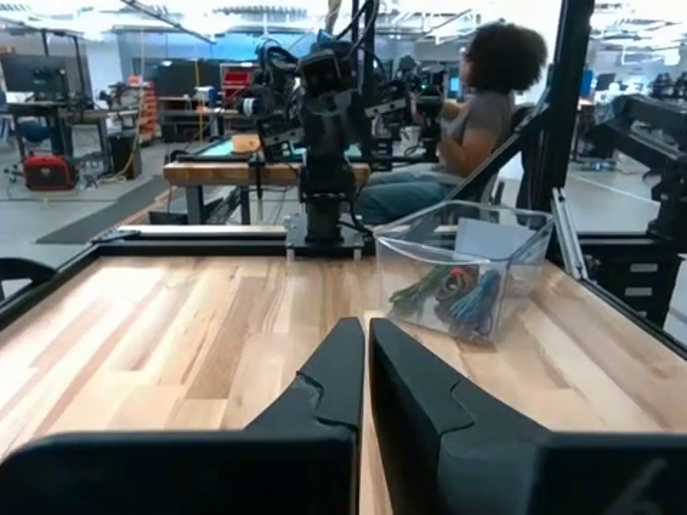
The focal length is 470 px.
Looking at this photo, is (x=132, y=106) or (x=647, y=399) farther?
(x=132, y=106)

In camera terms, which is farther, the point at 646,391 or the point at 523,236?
the point at 523,236

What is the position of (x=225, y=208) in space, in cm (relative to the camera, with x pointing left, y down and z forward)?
(60.9, -25.4, 237.6)

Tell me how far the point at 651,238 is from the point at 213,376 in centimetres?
75.4

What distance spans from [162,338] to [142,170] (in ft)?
17.54

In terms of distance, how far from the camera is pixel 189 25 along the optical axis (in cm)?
479.4

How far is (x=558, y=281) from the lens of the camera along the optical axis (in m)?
0.66

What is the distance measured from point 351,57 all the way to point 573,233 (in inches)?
16.62

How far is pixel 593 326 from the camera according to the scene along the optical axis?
1.761 feet

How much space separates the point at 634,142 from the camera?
2.777ft

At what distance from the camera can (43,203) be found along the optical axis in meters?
4.34

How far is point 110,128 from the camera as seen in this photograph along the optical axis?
5.15m

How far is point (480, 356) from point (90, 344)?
40.8 centimetres

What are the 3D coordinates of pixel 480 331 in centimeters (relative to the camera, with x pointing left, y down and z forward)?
(-14.7, 7.9, 50.1)

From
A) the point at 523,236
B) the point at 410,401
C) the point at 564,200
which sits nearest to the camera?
the point at 410,401

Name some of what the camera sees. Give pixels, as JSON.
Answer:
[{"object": "tub", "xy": [524, 235]}, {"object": "seated person", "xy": [488, 86]}]

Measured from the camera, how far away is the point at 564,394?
41.4cm

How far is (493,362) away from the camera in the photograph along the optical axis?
1.517 feet
